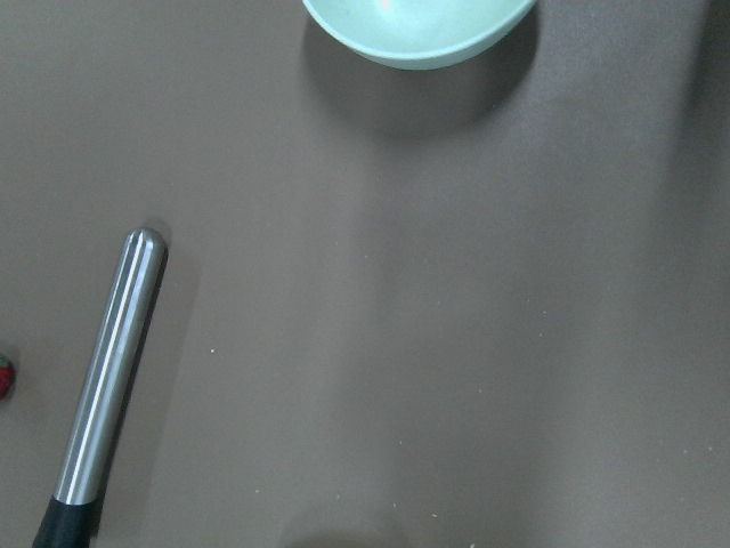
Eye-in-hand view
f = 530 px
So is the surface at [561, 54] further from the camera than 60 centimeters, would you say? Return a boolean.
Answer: false
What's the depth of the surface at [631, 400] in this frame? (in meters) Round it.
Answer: 0.27 meters
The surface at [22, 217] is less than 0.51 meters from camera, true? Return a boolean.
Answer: true
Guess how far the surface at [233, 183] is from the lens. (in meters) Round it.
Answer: 0.33 meters
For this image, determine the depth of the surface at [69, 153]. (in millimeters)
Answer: 358 millimeters
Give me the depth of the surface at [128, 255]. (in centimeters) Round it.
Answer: 32 centimeters
